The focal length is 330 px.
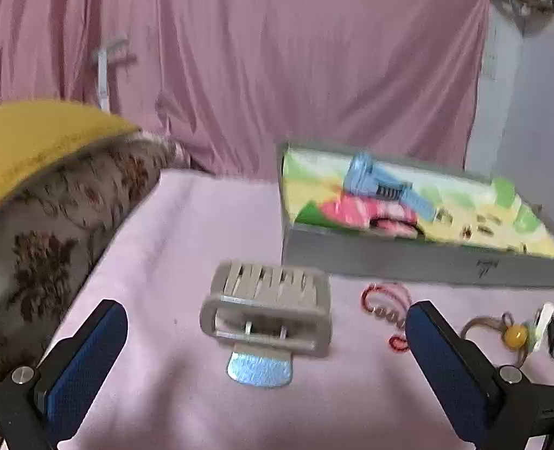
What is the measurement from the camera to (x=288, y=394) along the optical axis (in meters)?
0.149

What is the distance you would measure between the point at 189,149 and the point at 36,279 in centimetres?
93.1

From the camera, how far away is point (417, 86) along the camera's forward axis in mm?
1150

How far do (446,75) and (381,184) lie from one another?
108.9 centimetres

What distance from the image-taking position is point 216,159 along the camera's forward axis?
51.31 inches

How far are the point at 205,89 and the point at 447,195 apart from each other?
102.8 cm

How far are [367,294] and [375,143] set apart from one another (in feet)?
3.793

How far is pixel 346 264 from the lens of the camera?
230 millimetres

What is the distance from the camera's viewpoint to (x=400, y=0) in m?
0.978

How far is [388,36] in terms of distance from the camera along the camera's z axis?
105.8 cm

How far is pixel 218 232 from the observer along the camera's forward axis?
0.269 m

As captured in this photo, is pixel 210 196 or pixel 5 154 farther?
pixel 5 154

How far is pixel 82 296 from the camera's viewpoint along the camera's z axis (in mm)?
178

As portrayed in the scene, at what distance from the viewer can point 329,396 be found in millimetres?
151

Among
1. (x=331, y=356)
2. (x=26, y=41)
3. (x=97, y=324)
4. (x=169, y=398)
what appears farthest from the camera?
(x=26, y=41)

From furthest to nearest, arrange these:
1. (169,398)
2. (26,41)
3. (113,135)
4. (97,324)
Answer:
(26,41), (113,135), (169,398), (97,324)

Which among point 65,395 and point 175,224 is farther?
point 175,224

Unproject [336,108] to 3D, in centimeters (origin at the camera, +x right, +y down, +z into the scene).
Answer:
(23.1, -44.4, 121.4)

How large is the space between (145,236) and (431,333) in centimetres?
21.0

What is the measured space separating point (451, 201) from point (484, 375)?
0.396 m

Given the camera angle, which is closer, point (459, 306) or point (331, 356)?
point (331, 356)

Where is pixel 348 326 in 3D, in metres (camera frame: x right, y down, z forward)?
(0.044, 0.062, 0.196)

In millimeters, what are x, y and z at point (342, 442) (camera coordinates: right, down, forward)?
(30, 100, 127)
